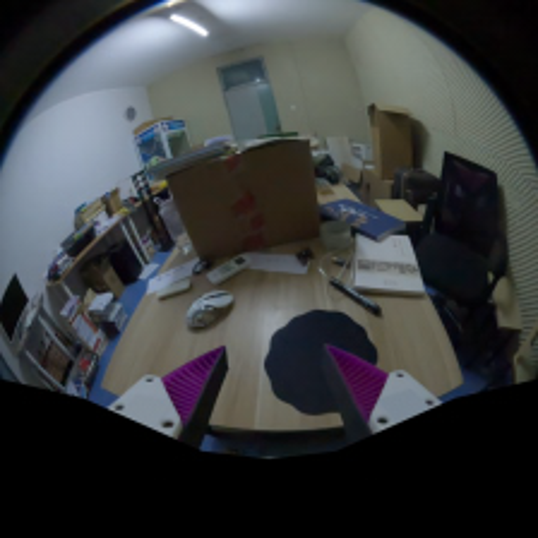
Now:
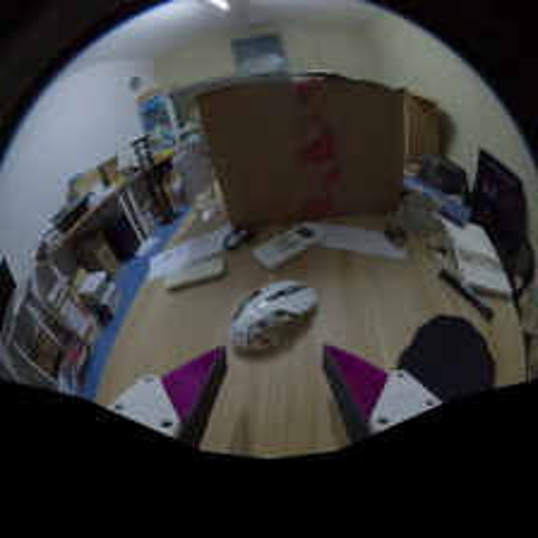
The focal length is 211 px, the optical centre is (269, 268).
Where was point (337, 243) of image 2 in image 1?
[260, 266]
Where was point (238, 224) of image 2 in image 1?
[202, 257]
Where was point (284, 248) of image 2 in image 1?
[224, 272]
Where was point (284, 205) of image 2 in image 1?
[229, 242]
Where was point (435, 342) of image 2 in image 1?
[305, 327]
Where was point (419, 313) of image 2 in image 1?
[299, 308]
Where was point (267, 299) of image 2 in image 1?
[203, 299]
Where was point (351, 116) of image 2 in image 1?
[264, 176]
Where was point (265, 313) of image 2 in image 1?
[200, 306]
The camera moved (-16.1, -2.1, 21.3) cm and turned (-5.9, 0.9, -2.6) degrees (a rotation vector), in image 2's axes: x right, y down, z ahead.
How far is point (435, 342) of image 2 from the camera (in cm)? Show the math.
Match in image 1: (305, 327)
Lens distortion: too large to triangulate
Estimated depth ≈ 19.8 cm
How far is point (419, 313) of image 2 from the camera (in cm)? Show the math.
Match in image 1: (299, 308)
Lens distortion: too large to triangulate
Estimated depth ≈ 24.0 cm
